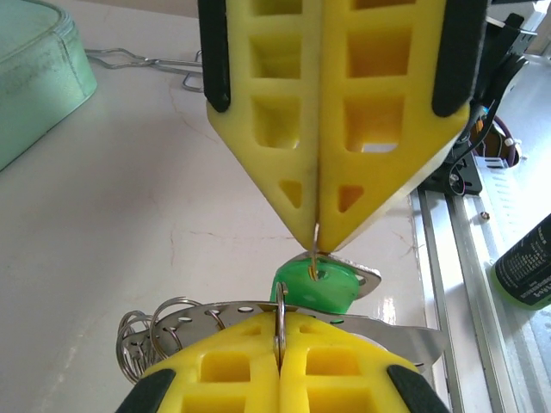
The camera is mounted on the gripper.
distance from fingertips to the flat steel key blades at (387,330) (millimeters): 42
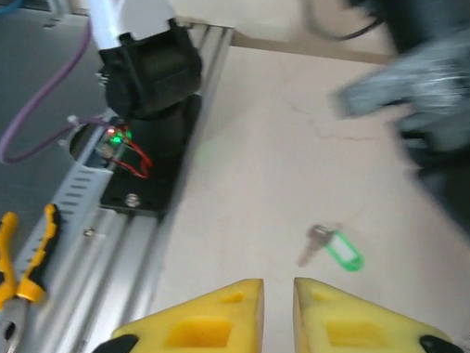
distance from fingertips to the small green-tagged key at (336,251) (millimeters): 282
